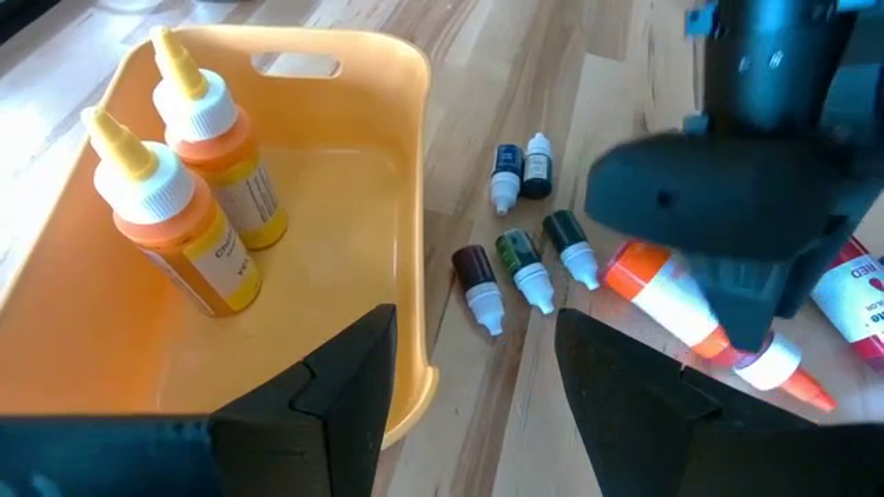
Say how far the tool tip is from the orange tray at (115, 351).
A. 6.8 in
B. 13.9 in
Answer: A. 6.8 in
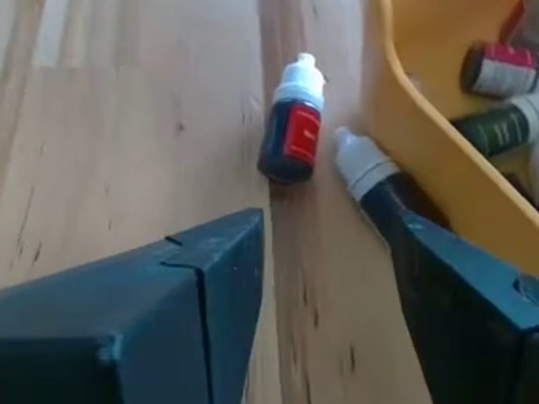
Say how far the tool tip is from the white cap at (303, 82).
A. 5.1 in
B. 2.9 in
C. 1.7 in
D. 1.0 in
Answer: B. 2.9 in
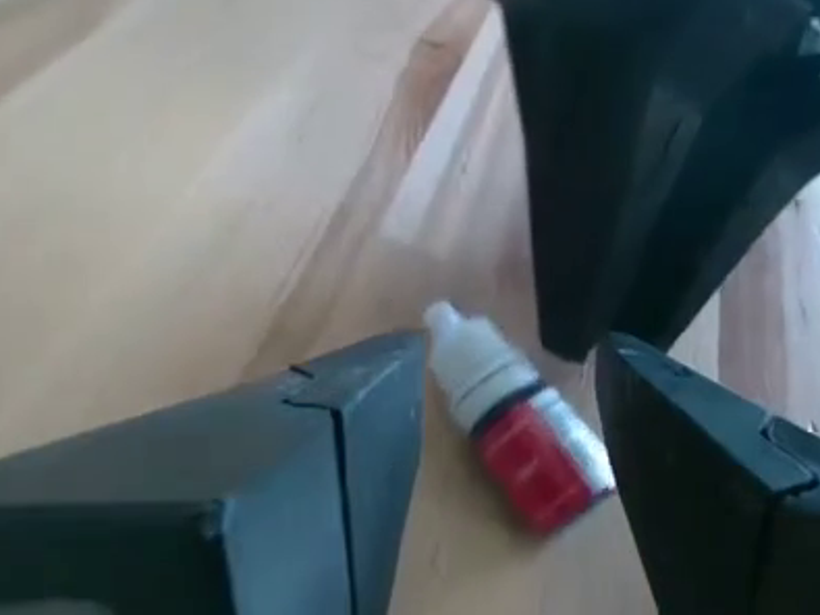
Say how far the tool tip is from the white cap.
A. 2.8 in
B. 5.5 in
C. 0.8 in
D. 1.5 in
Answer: C. 0.8 in
